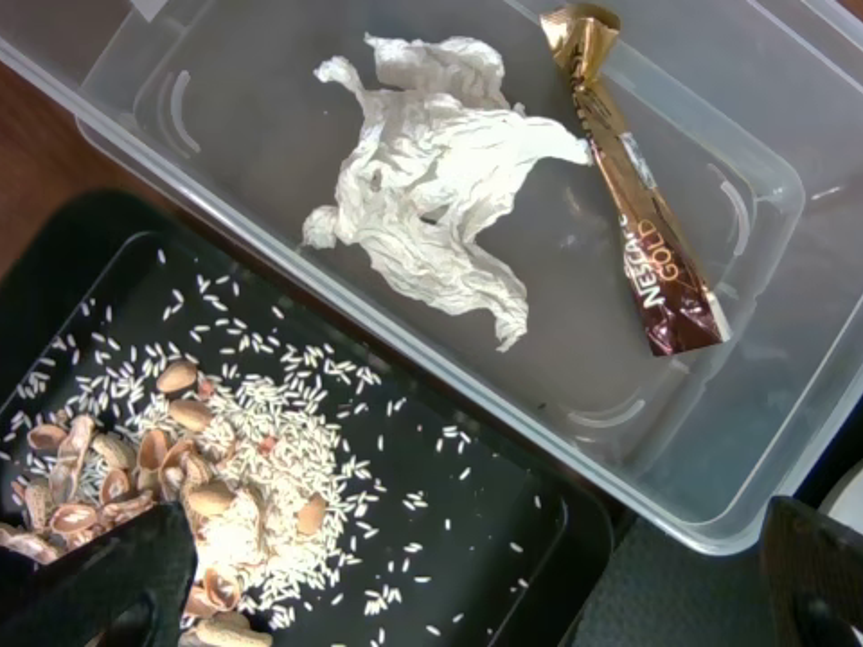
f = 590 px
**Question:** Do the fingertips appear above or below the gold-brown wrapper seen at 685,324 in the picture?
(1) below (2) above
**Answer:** 1

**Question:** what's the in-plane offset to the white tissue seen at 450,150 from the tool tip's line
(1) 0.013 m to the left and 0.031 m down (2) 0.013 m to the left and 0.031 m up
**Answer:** 2

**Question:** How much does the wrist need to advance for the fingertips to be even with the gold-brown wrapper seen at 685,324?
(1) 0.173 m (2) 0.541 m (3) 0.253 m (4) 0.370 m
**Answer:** 1

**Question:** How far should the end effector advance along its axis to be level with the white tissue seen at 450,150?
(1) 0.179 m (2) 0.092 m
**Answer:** 1

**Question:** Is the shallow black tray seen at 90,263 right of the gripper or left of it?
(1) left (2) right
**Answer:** 1

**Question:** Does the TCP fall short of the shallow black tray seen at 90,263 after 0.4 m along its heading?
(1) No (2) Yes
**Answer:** 1

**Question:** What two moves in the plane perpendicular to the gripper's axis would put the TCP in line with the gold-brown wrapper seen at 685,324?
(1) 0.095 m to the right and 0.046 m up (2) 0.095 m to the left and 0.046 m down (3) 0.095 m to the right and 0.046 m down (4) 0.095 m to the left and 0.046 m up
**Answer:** 3

